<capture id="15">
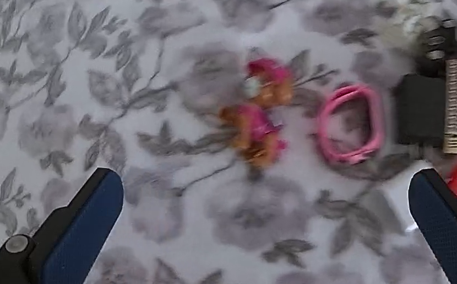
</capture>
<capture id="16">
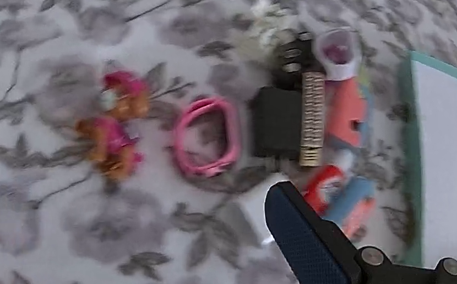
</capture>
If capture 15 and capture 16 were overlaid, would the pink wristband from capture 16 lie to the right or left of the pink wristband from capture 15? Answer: Left
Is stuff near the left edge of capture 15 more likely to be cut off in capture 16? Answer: Yes
